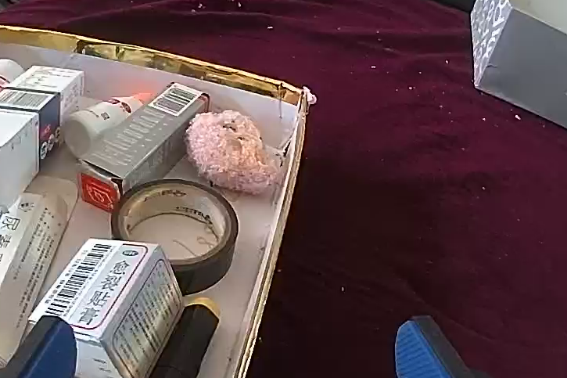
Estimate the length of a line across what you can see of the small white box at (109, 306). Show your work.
Real size ≈ 4.6 cm
Endpoints: (57, 278), (167, 338)
Apparent size = √((167 - 57)² + (338 - 278)²) = 125 px
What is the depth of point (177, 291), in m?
0.18
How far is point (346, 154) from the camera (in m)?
0.30
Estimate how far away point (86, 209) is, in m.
0.23
